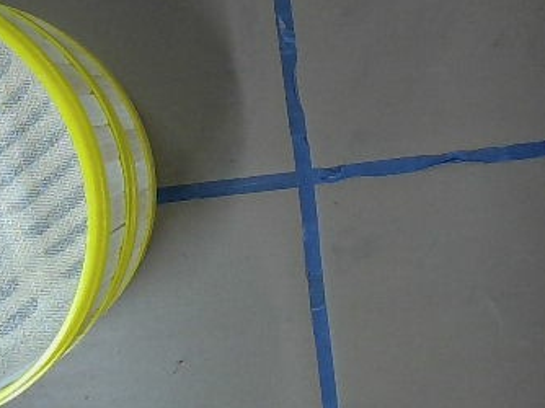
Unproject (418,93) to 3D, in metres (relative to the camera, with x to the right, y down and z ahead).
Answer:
(0.089, -0.067, 0.462)

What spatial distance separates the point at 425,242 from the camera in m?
0.475

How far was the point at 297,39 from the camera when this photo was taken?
0.459 meters

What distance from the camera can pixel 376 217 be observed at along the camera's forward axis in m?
0.474

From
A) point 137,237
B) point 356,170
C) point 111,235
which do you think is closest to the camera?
point 111,235

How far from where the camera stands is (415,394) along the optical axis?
0.490 metres

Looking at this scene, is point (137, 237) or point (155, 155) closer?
point (137, 237)

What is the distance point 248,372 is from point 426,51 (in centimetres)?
23.1

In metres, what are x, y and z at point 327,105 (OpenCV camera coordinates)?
(0.033, -0.060, 0.465)

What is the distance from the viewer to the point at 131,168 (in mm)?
418

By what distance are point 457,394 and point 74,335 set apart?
25.6 centimetres

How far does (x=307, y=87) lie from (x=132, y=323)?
0.614 feet

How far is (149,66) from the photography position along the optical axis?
0.464 metres

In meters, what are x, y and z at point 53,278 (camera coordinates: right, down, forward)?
(-0.114, 0.039, 0.395)

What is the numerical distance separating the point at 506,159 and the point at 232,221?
0.174 m

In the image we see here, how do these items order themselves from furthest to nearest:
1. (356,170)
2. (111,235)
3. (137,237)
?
(356,170) → (137,237) → (111,235)

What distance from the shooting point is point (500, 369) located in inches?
19.14

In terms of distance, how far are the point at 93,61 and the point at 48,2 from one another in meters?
0.048

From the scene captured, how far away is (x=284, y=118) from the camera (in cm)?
46.6

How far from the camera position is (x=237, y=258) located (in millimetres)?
480

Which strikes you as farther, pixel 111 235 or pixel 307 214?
pixel 307 214

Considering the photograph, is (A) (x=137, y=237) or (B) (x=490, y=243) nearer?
(A) (x=137, y=237)

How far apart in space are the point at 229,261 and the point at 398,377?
0.134 metres
